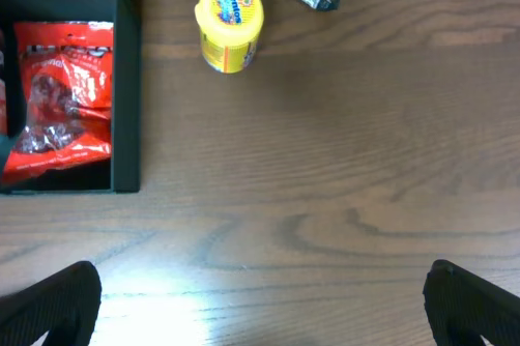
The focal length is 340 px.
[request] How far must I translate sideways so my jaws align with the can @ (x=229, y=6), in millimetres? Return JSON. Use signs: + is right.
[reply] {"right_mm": -27}
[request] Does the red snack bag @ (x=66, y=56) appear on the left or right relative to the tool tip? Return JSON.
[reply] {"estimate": "left"}
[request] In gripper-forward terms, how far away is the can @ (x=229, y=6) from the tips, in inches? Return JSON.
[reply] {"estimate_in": 9.3}
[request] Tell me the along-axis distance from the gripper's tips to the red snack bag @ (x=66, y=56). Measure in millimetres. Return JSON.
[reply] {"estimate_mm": 247}
